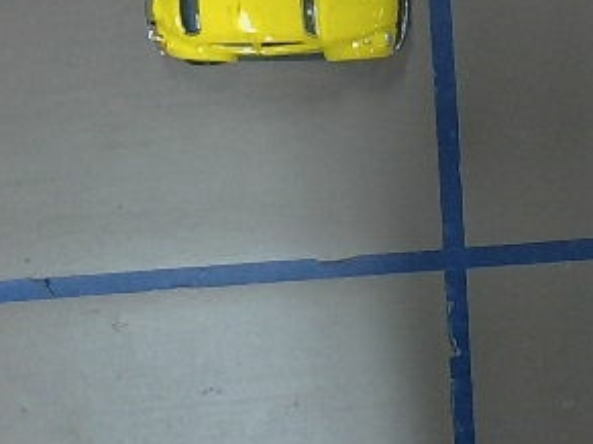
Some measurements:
What's the 3D distance pixel column 575, row 76 to the car at column 276, row 7? 14.0cm
What's the distance to the car at column 276, row 7 from the camera position? 39.4cm
Kindly provide the distance between pixel column 355, row 53 and pixel column 188, row 74. 8.0cm
How long would a straight line from pixel column 583, row 288 to pixel column 278, row 117 be? 16.3cm
Tell me the distance between the camera and pixel column 575, row 76. 42.5cm
How far does pixel column 135, row 131 lie from the point of view of this shot? 44.0cm
Distance of pixel column 188, row 74 from the lens? 43.6cm
